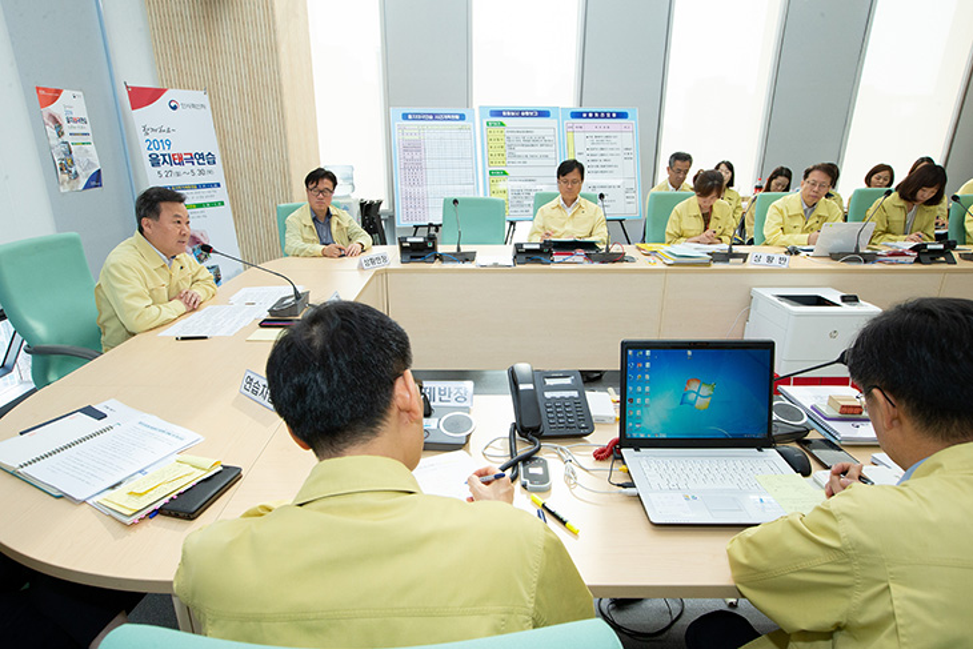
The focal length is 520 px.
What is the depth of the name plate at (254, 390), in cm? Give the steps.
Opposite edges: (239, 389), (274, 409)
True size ≈ 11.3 cm
Size in pixels = √((274 - 239)² + (409 - 389)²) = 40 px
Depth = focal length × true size / size in pixels = 520 × 11.3 / 40 = 146.9 cm
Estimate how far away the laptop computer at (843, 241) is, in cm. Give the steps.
Opposite edges: (812, 254), (875, 223)
True size ≈ 42.7 cm
Size in pixels = √((875 - 812)² + (254 - 223)²) = 70 px
Depth = focal length × true size / size in pixels = 520 × 42.7 / 70 = 317.2 cm
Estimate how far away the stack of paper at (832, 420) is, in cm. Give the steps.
Opposite edges: (778, 387), (876, 445)
True size ≈ 30.3 cm
Size in pixels = √((876 - 778)² + (445 - 387)²) = 114 px
Depth = focal length × true size / size in pixels = 520 × 30.3 / 114 = 138.2 cm
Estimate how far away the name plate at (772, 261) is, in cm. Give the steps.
Opposite edges: (748, 258), (789, 261)
True size ≈ 23.4 cm
Size in pixels = √((789 - 748)² + (261 - 258)²) = 41 px
Depth = focal length × true size / size in pixels = 520 × 23.4 / 41 = 296.8 cm
